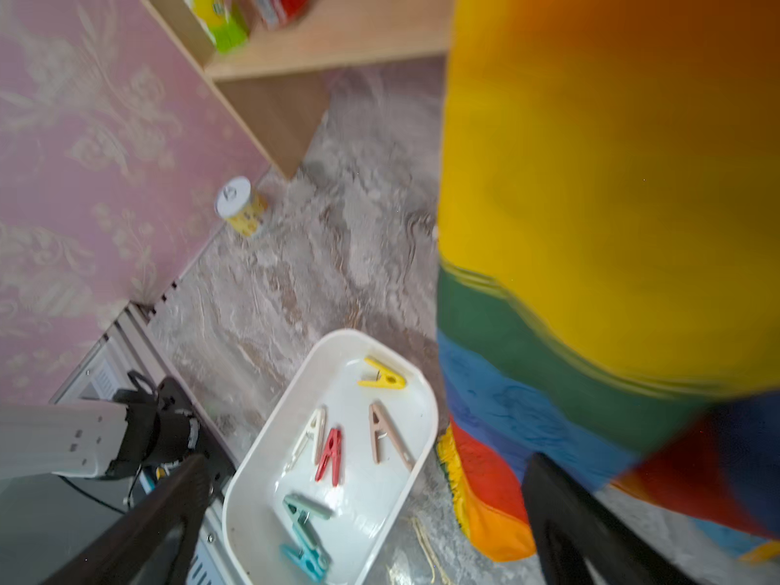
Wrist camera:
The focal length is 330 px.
**From the gripper, is the yellow clothespin near (x=387, y=379) toward the left or right edge of the image?**
right

**Would a rightward motion of the gripper carry it toward the red clothespin near (x=332, y=445)? Answer yes or no.**
no

**Along the gripper's pointing axis, does a displacement of 0.13 m bring the fingertips beyond the plane level with the yellow clothespin near (x=387, y=379)? Answer yes or no.**
no

**Moving the gripper 0.3 m ahead, are its fingertips carried past the red clothespin near (x=332, y=445)? Answer yes or no.**
yes

